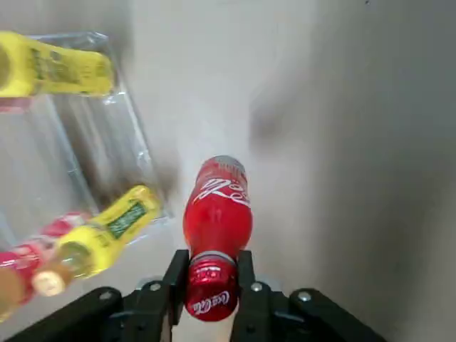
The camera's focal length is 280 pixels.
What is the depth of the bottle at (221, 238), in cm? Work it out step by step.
Physical span ≈ 4.3 cm
Edges: (184, 238), (249, 238)
Span in the image = 249 - 184 = 65 px
Distance = focal length * physical span / span in the image = 280 * 4.3 / 65 = 18.5 cm
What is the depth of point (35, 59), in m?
0.283
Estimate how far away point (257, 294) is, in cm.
10.3
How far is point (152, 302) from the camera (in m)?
0.098
